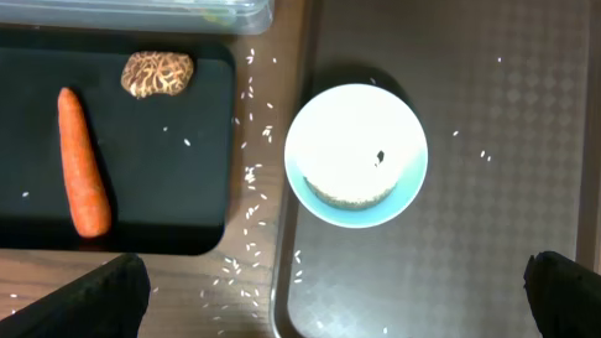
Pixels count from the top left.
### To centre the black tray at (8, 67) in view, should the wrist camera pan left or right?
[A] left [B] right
A

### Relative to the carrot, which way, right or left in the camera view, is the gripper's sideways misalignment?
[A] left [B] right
B

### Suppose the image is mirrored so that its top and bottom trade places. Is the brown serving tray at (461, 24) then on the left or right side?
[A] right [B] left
A

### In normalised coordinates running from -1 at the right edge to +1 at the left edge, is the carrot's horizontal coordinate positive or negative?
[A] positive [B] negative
A

